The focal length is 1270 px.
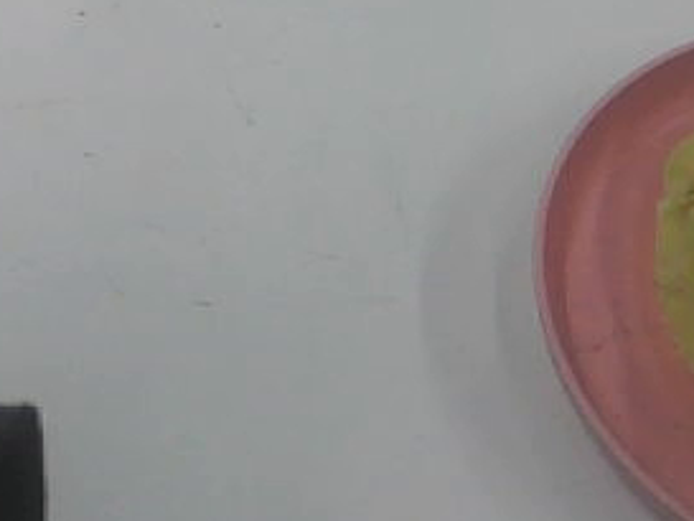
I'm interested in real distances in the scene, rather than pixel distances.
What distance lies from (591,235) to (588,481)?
0.083 metres

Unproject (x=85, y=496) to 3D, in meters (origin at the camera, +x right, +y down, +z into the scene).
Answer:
(-0.076, 0.069, 0.384)

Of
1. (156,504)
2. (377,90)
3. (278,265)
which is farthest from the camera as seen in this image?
(377,90)

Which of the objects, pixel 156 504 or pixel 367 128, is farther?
pixel 367 128

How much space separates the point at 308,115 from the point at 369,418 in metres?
0.127

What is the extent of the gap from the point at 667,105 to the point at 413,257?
0.340 feet

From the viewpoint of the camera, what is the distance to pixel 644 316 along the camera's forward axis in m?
0.398

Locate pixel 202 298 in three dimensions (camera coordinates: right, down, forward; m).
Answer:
(-0.047, 0.012, 0.420)

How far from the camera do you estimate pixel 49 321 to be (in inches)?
16.57

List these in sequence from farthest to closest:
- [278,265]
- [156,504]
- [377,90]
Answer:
[377,90] → [278,265] → [156,504]

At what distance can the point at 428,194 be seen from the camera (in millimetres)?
438

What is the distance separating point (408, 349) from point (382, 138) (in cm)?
8.9

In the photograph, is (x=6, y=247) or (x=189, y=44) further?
(x=189, y=44)

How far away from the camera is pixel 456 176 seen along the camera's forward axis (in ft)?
1.449

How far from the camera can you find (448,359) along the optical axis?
39.9 centimetres

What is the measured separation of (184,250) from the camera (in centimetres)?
43.2

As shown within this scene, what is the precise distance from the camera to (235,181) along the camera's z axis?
1.471 ft

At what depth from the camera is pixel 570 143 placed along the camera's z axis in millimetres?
409

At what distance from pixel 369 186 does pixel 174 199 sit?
68 mm

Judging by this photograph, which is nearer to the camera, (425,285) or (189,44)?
(425,285)

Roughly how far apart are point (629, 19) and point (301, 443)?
0.214 m

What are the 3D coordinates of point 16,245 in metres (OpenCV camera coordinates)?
(-0.112, -0.006, 0.440)

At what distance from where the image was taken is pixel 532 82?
465 mm
